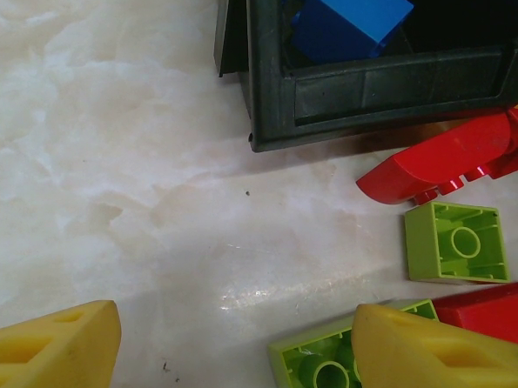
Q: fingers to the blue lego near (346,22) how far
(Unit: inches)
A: approximately 5.1 inches
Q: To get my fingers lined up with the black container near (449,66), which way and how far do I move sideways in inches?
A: right: 3.3 inches
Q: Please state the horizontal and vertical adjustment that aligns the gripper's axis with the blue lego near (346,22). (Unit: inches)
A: right: 1.9 inches, up: 2.9 inches
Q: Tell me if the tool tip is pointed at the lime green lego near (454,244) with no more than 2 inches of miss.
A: nope
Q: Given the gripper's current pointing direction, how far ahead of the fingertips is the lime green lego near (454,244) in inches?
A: approximately 2.2 inches
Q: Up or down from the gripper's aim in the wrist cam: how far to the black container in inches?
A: up: 2.3 inches
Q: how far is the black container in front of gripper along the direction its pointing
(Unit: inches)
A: approximately 2.8 inches
